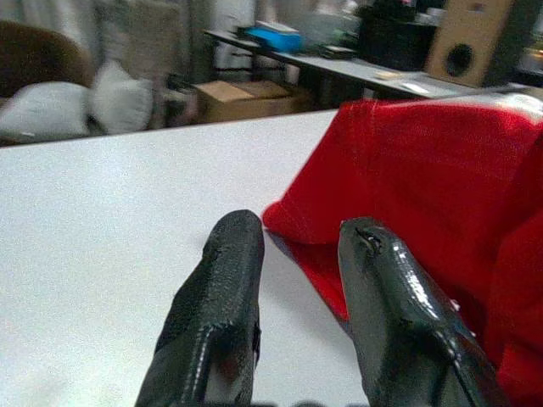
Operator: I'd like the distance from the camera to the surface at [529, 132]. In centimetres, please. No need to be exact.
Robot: 17cm
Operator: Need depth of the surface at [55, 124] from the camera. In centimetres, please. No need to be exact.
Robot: 97cm
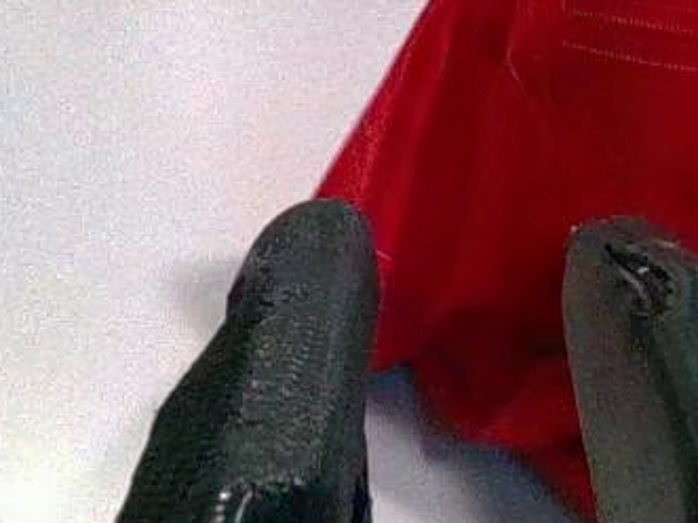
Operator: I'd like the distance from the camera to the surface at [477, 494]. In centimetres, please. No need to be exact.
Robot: 27cm
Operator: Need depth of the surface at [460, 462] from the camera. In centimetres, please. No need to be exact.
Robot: 27cm
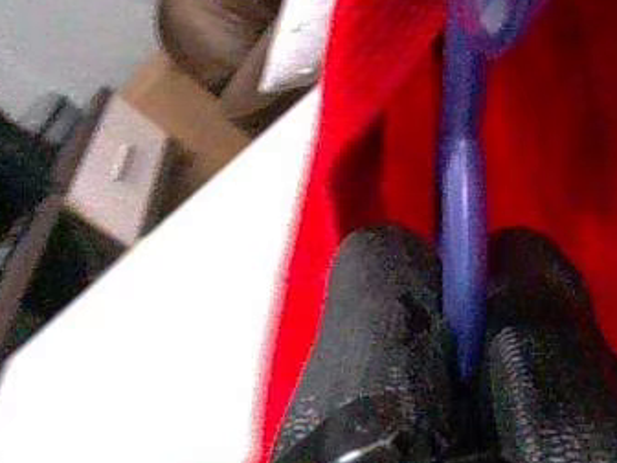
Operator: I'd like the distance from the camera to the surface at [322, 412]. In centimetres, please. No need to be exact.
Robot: 6cm
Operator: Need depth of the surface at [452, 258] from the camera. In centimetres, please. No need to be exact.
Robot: 7cm
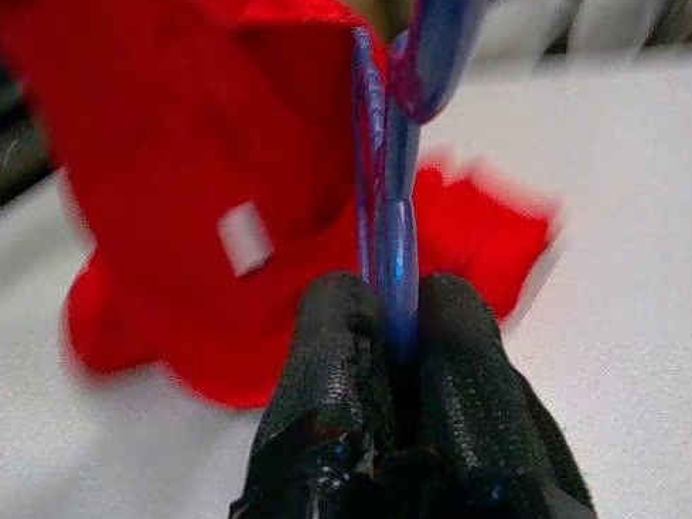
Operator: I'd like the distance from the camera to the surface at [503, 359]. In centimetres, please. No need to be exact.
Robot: 7cm
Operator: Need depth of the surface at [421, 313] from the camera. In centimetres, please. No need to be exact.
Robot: 8cm
